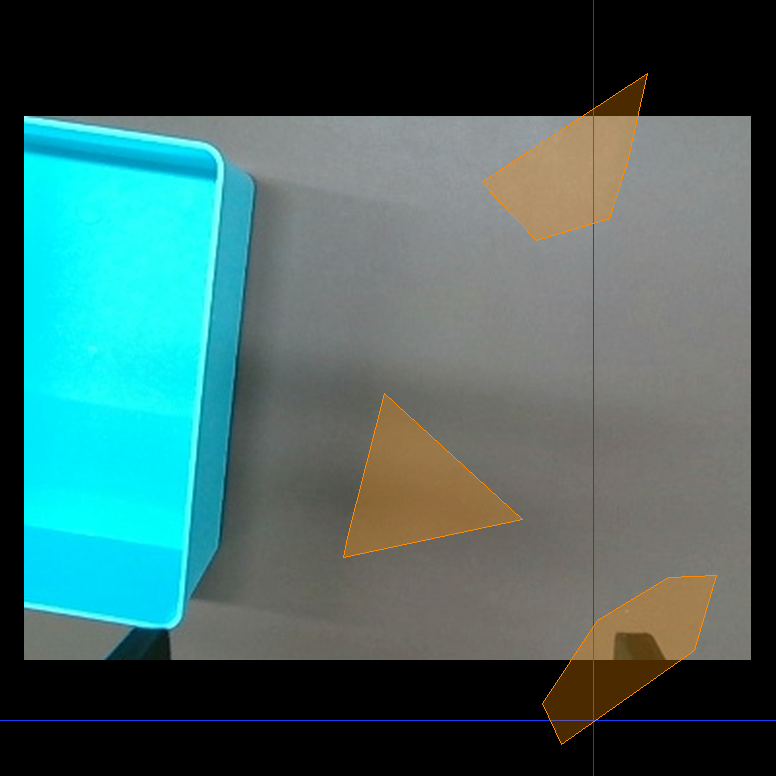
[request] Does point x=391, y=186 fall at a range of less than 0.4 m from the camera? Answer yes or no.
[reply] no
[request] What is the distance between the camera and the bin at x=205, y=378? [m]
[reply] ~0.484 m
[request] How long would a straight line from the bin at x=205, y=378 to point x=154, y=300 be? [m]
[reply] ~0.122 m
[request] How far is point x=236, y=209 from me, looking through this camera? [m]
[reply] ~0.499 m
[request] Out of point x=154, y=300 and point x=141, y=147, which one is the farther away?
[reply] point x=154, y=300
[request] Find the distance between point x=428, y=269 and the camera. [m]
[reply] ~0.546 m
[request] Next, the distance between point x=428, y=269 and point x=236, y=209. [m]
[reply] ~0.141 m
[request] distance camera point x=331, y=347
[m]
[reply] ~0.566 m
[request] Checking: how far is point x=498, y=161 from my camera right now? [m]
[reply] ~0.524 m
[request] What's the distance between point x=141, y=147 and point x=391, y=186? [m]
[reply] ~0.168 m
